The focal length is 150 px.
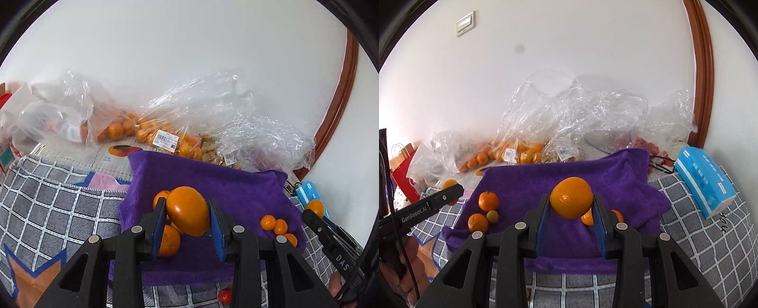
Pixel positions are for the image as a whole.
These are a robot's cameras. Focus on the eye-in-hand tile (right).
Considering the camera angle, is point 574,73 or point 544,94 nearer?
point 544,94

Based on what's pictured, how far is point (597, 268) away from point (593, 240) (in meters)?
0.050

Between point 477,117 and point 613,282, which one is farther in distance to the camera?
point 477,117

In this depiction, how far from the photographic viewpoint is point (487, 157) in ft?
1.364

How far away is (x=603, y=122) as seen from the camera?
0.291 meters

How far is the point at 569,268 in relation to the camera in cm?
14.6

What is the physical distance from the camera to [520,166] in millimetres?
321

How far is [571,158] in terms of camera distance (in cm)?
34.4

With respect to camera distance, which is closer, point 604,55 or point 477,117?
point 604,55

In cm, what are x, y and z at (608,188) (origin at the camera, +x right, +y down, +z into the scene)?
(7.2, 5.2, 27.6)

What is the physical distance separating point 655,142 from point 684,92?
0.598 feet

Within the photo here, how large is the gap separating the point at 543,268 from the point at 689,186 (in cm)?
30.3

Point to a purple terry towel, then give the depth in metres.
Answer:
[616, 175], 0.285 metres

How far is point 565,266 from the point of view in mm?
145

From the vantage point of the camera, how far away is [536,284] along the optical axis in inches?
5.72

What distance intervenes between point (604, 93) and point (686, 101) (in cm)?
28.0

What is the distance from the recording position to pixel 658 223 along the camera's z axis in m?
0.169

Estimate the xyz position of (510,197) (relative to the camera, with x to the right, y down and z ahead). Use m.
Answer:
(-0.128, 0.075, 0.284)
